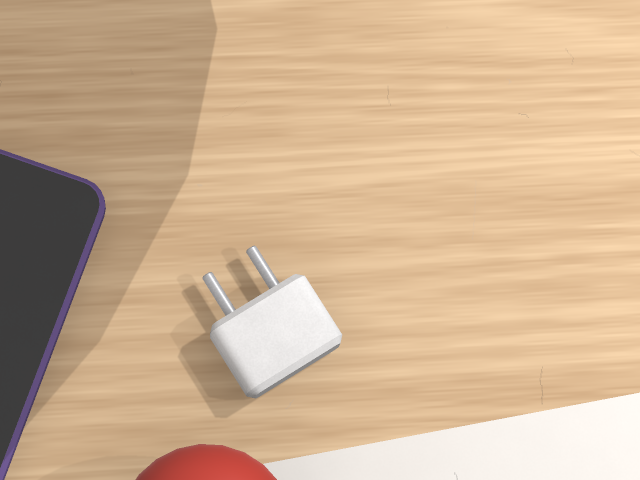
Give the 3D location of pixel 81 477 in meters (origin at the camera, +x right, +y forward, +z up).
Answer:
(-0.087, 0.669, -0.086)

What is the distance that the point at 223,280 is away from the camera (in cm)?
68.8

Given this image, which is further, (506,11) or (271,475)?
(506,11)

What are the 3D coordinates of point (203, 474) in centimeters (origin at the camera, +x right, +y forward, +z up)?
(-3.9, 62.0, -7.9)

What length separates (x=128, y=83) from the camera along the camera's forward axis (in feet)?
2.304

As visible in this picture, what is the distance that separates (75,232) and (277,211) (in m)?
0.076

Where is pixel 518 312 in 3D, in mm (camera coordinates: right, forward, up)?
(75, 692, -27)

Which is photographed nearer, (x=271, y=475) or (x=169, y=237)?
(x=271, y=475)

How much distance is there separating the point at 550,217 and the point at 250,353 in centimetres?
12.8

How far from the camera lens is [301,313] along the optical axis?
26.35 inches

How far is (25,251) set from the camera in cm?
67.7

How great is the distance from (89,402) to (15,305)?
4.5 centimetres

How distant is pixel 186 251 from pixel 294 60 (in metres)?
0.086

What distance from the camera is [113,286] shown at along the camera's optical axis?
68.5 cm

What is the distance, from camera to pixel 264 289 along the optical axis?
688 millimetres

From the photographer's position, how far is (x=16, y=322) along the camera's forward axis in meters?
0.671

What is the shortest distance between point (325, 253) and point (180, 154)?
0.219 ft

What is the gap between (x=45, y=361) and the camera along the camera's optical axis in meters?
0.670

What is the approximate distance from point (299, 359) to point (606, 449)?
0.394 feet

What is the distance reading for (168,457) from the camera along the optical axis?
63.2cm

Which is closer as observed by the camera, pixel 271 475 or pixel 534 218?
pixel 271 475
